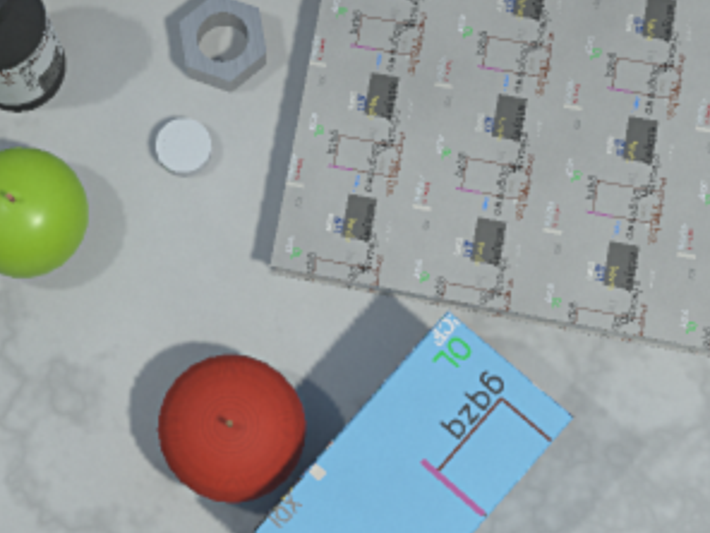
[INFO] range to point <224, 236>: 700 mm
[INFO] real distance the book @ <579, 147> to the bottle @ <1, 32>: 267 mm
[INFO] the box @ <413, 476> camera distance: 620 mm
[INFO] camera-to-book @ <579, 147> distance: 693 mm
